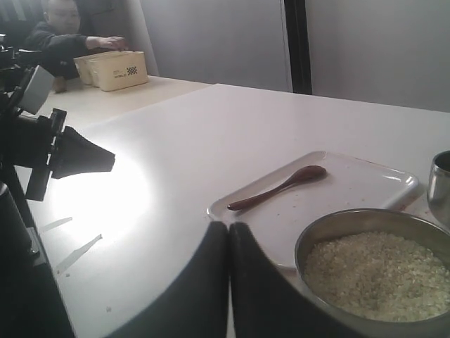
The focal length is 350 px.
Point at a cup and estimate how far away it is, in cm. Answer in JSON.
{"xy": [438, 195], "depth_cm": 39.2}
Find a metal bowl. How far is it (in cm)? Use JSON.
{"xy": [339, 224], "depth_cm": 36.0}
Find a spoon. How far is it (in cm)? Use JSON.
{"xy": [310, 172], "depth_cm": 56.6}
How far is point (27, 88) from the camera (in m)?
0.398
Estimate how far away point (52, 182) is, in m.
0.741
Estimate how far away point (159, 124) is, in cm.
101.0
